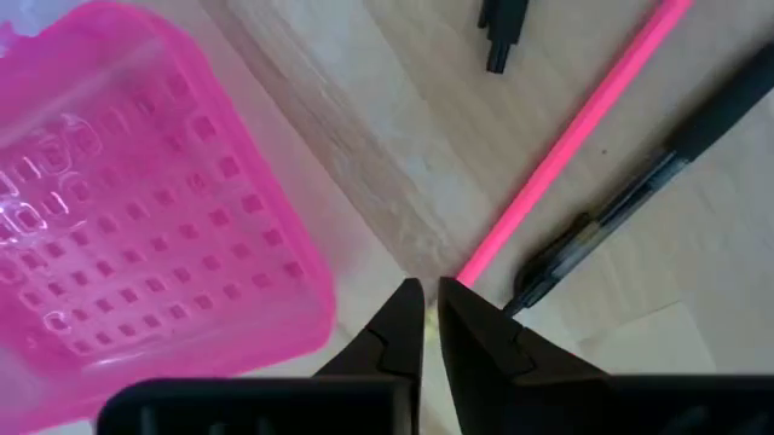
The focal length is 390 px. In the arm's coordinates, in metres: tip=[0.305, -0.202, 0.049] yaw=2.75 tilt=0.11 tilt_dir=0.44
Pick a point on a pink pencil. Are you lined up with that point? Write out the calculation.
Pink pencil: pixel (569, 143)
Spot straight below the gripper: (425, 216)
Gap right in the picture ≈ 0.049 m
Gap up in the picture ≈ 0.031 m
Picture right, in the arm's axes = (cos(yaw), sin(yaw)) = (cos(2.75), sin(2.75)) = (-0.924, 0.382)
Picture up, in the arm's axes = (-sin(yaw), cos(yaw)) = (-0.382, -0.924)
Move = gap right × picture right + gap up × picture up = 0.049 × (-0.924, 0.382) + 0.031 × (-0.382, -0.924) = (-0.057, -0.010) m
New position = tip + move = (0.305, -0.202) + (-0.057, -0.010) = (0.248, -0.212) m
Distance to move = √((-0.057)² + (-0.010)²) = 0.058 m
Lined up (within 0.02 m)? 0.058 ≥ 0.02, so no
